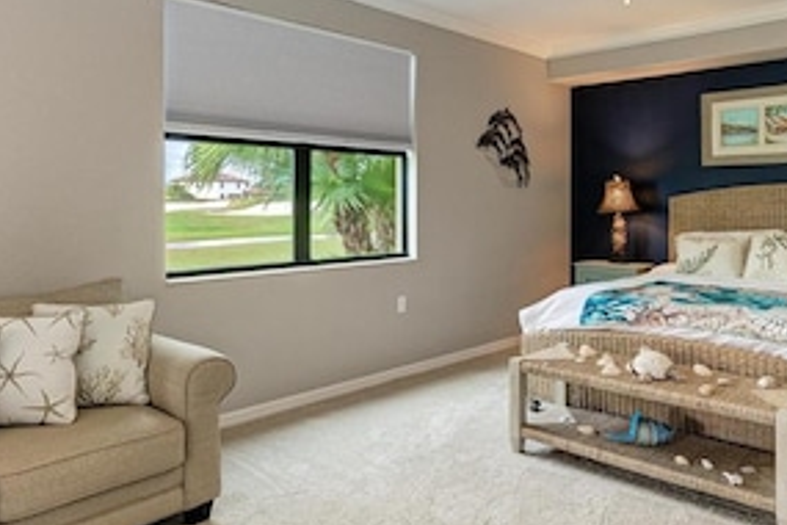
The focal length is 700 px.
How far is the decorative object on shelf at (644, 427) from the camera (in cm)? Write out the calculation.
Endpoints: (608, 430), (672, 441)
Real size ≈ 30.6 cm
Size in pixels = √((672 − 608)² + (441 − 430)²) = 65 px
Depth = focal length × real size / size in pixels = 700 × 30.6 / 65 = 329.5 cm
